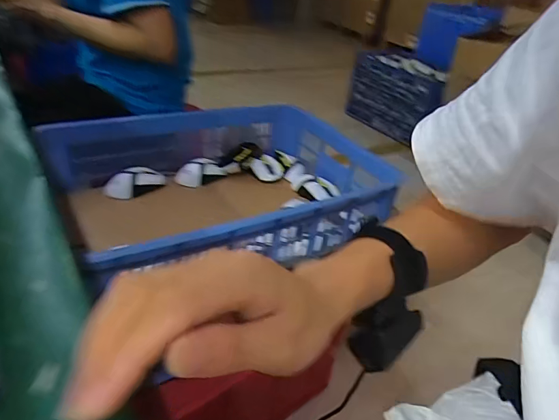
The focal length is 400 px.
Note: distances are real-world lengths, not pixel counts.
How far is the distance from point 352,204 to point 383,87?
1922 millimetres

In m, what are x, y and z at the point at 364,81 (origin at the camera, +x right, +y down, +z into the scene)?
(0.529, -0.801, 2.523)

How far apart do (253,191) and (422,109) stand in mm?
1699

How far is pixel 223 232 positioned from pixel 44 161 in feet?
1.42

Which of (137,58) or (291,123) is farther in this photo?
(291,123)

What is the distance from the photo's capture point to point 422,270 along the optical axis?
0.995ft

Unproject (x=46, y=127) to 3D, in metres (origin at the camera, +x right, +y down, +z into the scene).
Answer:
(-0.433, -0.153, 0.753)

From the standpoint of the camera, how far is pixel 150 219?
2.715 ft

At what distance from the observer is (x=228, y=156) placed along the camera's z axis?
0.99 m

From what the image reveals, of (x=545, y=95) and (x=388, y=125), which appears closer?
(x=545, y=95)

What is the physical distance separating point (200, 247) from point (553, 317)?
1.351 feet

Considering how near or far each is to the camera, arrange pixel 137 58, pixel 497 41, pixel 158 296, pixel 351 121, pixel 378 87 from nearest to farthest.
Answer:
pixel 158 296 < pixel 137 58 < pixel 497 41 < pixel 378 87 < pixel 351 121

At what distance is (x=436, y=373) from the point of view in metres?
1.28

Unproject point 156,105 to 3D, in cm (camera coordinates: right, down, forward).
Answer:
(-28.1, -23.9, 92.3)

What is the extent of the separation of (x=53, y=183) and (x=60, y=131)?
10.2 centimetres

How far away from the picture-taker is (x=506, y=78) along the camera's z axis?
258 millimetres

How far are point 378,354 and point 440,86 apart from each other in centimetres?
229.2

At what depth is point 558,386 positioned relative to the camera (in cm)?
22.4

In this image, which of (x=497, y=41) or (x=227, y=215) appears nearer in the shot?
(x=227, y=215)

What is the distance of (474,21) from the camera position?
94.86 inches

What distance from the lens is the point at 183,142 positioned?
36.59 inches

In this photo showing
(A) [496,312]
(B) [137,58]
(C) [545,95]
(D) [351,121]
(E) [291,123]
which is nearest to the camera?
(C) [545,95]

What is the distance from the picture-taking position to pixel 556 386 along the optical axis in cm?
22.5
